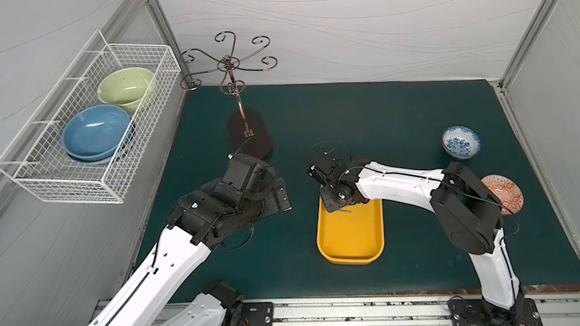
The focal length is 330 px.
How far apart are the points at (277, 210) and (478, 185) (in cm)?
37.5
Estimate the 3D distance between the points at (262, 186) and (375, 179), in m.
0.23
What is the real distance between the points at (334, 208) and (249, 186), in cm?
33.0
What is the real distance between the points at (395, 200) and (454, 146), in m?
0.52
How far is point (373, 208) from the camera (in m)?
0.92
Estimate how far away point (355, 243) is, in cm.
86.2
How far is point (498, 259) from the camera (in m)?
0.57
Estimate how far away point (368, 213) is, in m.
0.91
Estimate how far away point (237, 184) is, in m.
0.55
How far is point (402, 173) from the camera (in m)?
0.61
